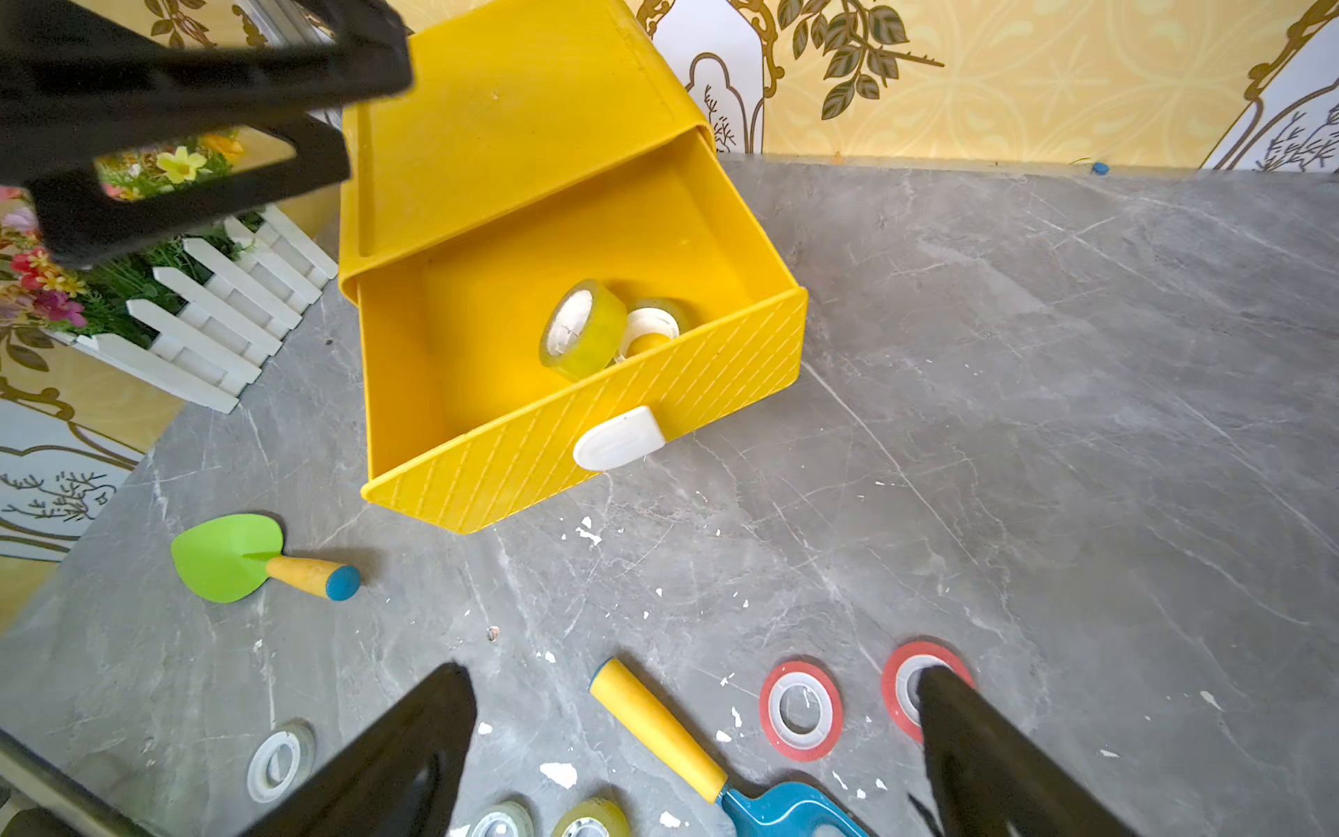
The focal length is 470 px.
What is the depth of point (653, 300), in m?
0.25
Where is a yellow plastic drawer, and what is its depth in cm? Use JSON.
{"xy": [495, 443], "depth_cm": 17.9}
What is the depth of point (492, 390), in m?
0.25
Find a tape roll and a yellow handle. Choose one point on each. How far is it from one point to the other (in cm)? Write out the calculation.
Tape roll: at (811, 745), depth ≈ 28.7 cm
Yellow handle: at (616, 687), depth ≈ 30.1 cm
Gap across the image ≈ 12.4 cm
Depth gap = 30.1 − 28.7 = 1.4 cm
Total distance = √(gap across the image² + depth gap²) = √(12.4² + 1.4²) = 12.5 cm
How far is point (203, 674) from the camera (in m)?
0.37
